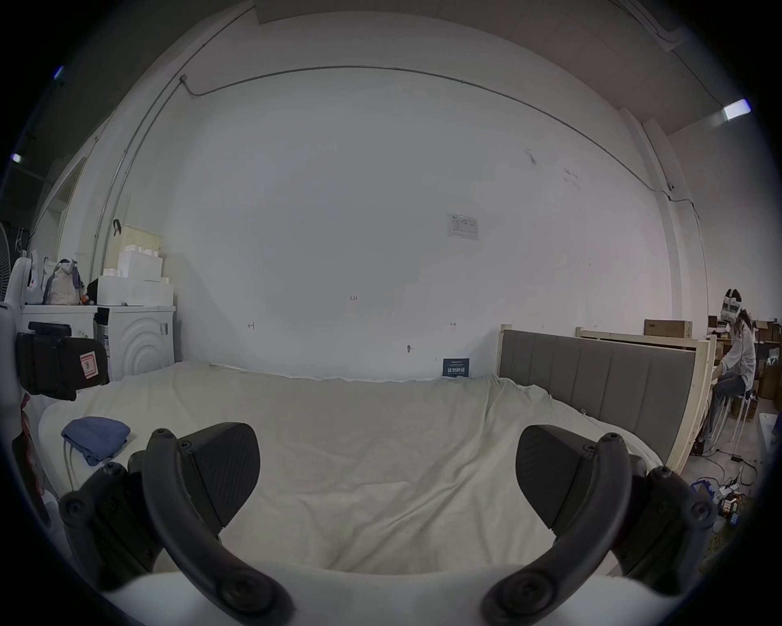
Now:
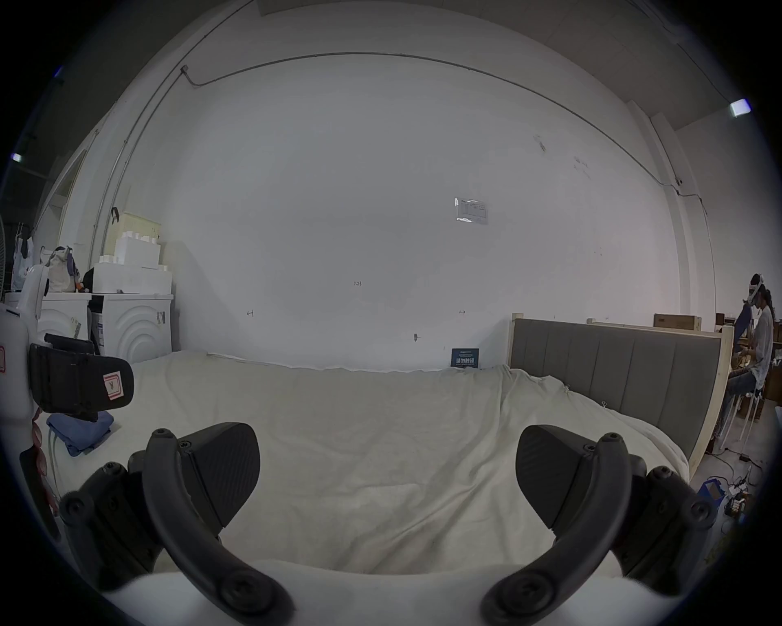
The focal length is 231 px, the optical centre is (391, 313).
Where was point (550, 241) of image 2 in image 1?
[539, 253]
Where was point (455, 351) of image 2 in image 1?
[446, 361]
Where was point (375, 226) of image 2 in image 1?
[370, 243]
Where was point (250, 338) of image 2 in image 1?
[250, 350]
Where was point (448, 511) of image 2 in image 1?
[434, 504]
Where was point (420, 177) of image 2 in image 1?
[413, 194]
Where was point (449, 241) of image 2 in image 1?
[440, 257]
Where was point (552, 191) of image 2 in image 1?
[541, 204]
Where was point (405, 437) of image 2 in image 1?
[398, 441]
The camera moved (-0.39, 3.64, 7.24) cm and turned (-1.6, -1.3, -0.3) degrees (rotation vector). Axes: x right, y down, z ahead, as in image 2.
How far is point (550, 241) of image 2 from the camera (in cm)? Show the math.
In image 1: (539, 253)
Lens distortion: too large to triangulate
Depth: about 137.4 cm
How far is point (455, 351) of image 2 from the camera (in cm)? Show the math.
In image 1: (446, 361)
Lens distortion: small
Without the rotation = (446, 361) rotated by (1.6, 1.3, 0.3) degrees = (451, 355)
Parallax in x = 451 - 455 = -4 px, too small to triangulate
Depth: about 131.7 cm
